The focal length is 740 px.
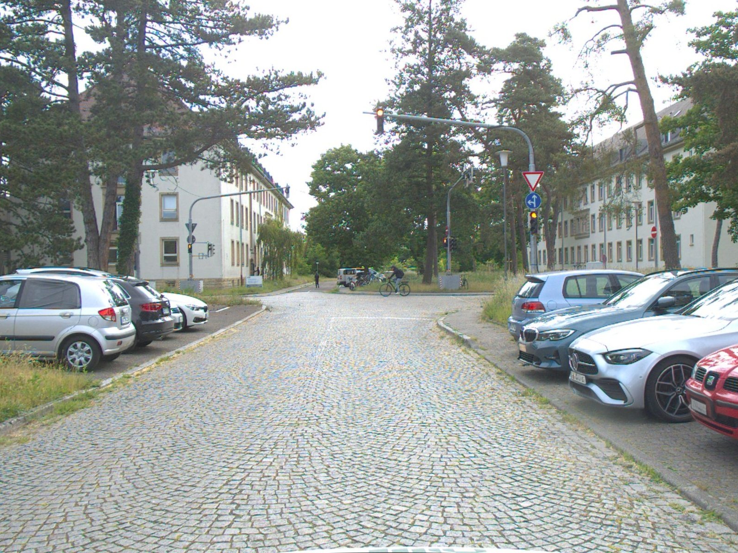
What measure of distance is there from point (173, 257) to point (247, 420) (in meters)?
58.1

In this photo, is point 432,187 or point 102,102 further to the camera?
point 432,187

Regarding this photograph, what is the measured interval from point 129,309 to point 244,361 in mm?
2152

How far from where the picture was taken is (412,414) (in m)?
8.02

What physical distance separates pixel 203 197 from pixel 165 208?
3.26m

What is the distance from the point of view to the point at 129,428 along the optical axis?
25.3 ft

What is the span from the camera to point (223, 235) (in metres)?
61.2

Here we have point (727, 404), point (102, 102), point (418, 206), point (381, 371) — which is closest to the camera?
point (727, 404)

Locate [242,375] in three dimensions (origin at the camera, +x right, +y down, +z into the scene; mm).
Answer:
(-1930, 1438, 11422)

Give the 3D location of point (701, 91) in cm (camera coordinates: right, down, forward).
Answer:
(634, -338, 1403)

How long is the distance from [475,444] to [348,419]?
60.8 inches

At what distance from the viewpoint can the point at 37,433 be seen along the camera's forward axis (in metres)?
7.97

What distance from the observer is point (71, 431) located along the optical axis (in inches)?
307

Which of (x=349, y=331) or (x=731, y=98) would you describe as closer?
(x=731, y=98)

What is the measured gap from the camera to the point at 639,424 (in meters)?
7.53

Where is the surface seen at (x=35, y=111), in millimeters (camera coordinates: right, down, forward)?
(-13291, -6287, 30008)

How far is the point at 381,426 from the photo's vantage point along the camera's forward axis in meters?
7.35

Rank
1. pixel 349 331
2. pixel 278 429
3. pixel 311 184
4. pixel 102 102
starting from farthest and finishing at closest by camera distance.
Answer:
pixel 311 184 > pixel 102 102 > pixel 349 331 > pixel 278 429

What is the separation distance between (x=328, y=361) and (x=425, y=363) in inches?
65.1

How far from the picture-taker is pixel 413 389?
31.9 ft

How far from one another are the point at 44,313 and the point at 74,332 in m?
0.57

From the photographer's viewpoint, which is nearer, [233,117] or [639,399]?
[639,399]

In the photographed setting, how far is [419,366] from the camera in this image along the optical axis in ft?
39.7
